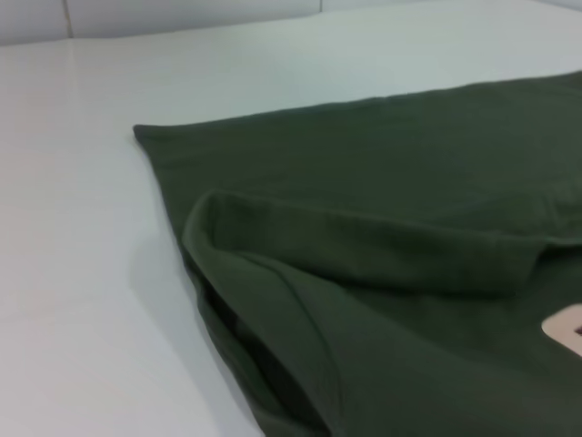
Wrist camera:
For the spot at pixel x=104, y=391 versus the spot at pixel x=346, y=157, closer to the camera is the spot at pixel x=104, y=391.
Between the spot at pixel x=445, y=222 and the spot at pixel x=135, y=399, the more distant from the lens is the spot at pixel x=445, y=222.
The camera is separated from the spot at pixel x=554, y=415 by 9.1 in.
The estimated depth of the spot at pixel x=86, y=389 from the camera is 10.1 in.
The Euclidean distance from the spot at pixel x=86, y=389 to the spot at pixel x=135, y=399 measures 1.0 in.
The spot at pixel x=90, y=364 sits 10.6 in from the camera.
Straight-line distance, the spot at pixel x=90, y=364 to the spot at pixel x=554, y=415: 8.2 in.
